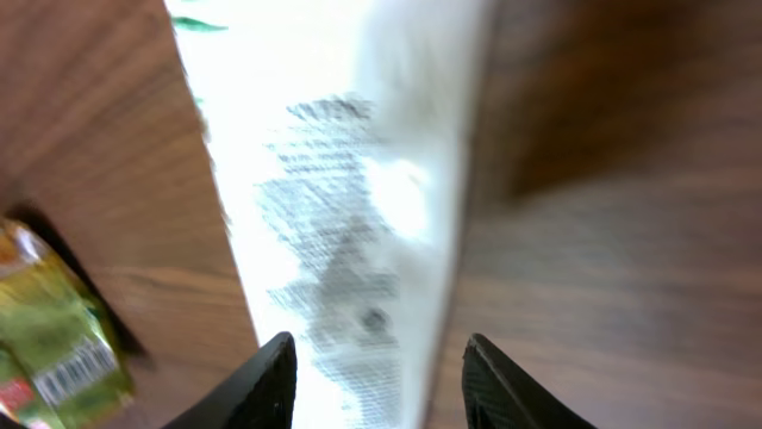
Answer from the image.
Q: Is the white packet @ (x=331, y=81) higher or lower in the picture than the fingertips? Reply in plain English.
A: The white packet @ (x=331, y=81) is higher in the picture.
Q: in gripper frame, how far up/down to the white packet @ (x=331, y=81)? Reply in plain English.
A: The up/down move of the end effector in its own frame that lines it up with the white packet @ (x=331, y=81) is 59 mm up.
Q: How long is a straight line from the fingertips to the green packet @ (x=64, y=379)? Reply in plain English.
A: Around 242 mm, I'd say.
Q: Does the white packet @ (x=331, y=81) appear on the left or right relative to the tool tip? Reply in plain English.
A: Should be left.
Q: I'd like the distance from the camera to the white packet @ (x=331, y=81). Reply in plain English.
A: That's 113 mm.
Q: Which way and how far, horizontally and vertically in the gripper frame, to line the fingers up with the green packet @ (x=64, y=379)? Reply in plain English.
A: Move the gripper 189 mm left and 116 mm down.
